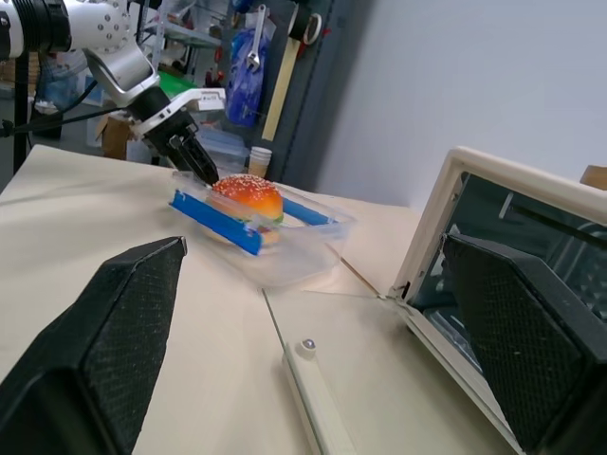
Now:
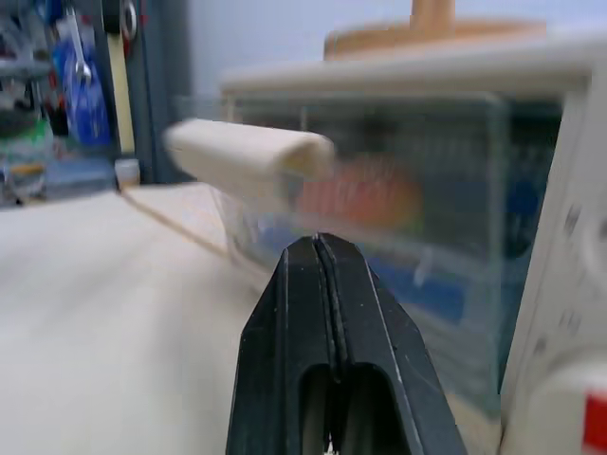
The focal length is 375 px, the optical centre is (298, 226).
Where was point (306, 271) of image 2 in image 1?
on the gripper
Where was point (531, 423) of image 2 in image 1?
out of view
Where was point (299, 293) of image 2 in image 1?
on the gripper
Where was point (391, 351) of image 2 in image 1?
on the gripper
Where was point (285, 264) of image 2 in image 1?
on the gripper
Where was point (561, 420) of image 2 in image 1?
out of view
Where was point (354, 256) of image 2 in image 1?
on the gripper
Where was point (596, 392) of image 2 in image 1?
out of view
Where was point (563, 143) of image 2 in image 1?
out of view
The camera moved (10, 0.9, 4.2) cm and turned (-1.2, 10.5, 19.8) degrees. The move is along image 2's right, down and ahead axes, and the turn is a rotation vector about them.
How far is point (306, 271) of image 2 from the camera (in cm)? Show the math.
In image 1: it moves with the camera, so can't triangulate
Estimated depth ≈ 7.2 cm
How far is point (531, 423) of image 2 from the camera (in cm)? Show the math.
In image 1: out of view, so can't triangulate
Estimated depth ≈ 14.4 cm
